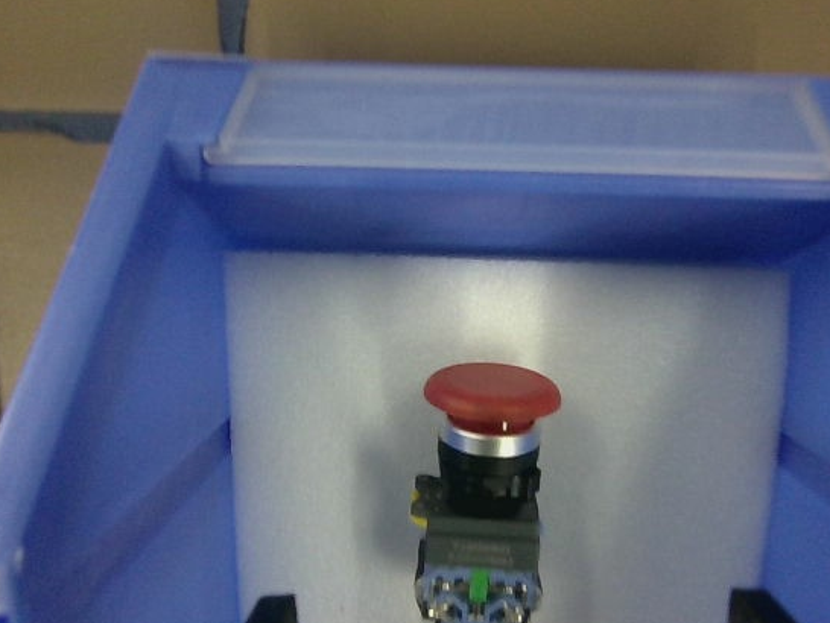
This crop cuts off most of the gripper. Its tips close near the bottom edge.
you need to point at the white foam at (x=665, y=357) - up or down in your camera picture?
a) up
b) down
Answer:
a)
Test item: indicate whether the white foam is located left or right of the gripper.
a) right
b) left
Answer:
a)
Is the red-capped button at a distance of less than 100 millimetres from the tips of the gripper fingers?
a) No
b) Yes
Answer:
b)
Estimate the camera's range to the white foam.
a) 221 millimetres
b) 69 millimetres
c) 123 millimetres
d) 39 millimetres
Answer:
a)
